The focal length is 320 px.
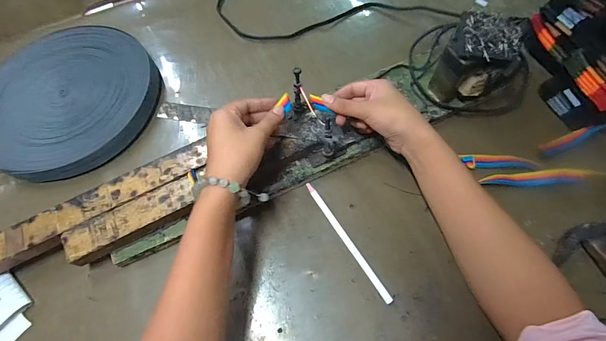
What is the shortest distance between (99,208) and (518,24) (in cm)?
53.4

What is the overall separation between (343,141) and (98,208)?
1.000ft

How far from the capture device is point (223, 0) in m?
0.591

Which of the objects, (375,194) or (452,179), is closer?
(452,179)

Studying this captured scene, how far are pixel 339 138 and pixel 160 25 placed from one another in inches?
15.24

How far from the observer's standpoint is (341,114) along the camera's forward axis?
15.07 inches

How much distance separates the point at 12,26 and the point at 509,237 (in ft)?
4.605

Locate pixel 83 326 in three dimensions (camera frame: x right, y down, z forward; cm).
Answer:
(-24.5, 17.3, 36.3)

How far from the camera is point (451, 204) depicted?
0.346m

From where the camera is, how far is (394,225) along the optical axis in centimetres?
40.2

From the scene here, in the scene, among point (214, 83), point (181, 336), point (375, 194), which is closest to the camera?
point (181, 336)

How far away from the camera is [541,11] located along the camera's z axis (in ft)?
1.525

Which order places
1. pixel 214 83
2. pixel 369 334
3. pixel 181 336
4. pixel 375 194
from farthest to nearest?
pixel 214 83, pixel 375 194, pixel 369 334, pixel 181 336

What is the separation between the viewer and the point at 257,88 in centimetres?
49.8

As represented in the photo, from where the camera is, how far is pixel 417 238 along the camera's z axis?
1.287 feet

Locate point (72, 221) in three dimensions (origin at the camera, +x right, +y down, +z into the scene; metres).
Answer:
(-0.262, 0.058, 0.367)

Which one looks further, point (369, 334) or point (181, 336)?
point (369, 334)

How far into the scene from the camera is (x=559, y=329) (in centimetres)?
27.2

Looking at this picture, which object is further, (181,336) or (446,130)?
(446,130)

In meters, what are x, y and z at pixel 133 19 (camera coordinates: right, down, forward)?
(-0.302, -0.270, 0.569)

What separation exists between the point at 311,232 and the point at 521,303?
22.1 cm

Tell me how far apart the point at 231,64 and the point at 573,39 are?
499 mm

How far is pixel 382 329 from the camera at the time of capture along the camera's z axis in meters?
0.348
